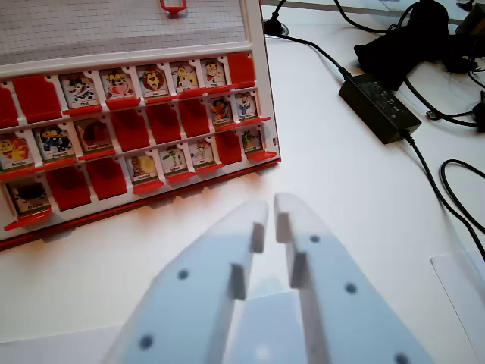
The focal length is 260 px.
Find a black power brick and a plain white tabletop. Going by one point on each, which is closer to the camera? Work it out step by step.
Black power brick: at (378, 105), depth ≈ 38.7 cm
Plain white tabletop: at (356, 189), depth ≈ 33.1 cm
Comparison: 33.1 < 38.7
Closer to the camera: plain white tabletop
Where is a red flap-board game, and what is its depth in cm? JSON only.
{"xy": [136, 121], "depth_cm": 25.0}
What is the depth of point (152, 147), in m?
0.262
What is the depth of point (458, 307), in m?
0.266
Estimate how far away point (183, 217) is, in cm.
27.4
